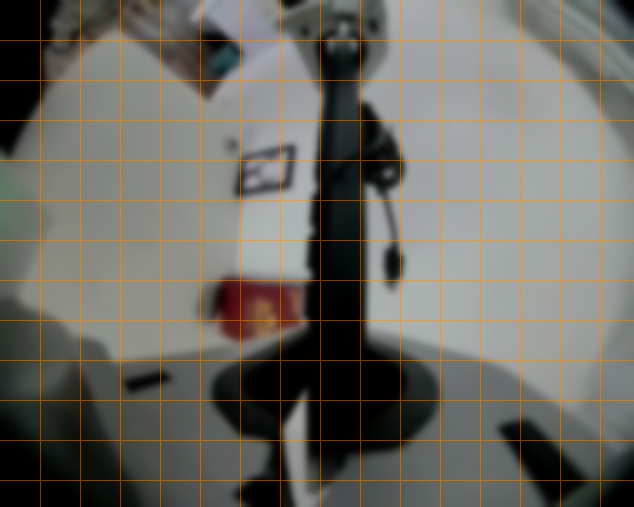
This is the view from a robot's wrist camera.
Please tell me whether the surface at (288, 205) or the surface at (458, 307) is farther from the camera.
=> the surface at (288, 205)
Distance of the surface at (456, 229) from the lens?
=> 303 mm
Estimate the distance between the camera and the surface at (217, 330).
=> 445 mm
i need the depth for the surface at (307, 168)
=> 463 mm
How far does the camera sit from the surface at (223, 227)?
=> 484 mm
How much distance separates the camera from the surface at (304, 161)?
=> 469 mm
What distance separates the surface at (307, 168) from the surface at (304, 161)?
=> 32 mm
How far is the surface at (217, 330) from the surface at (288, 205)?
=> 436 mm
